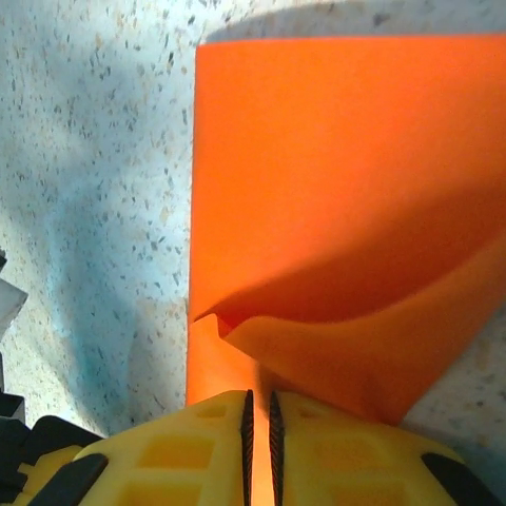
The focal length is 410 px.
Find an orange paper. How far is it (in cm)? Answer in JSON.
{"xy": [385, 179], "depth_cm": 6.3}
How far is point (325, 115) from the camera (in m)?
0.069
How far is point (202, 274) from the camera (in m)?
0.102
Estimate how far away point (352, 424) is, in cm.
7.2
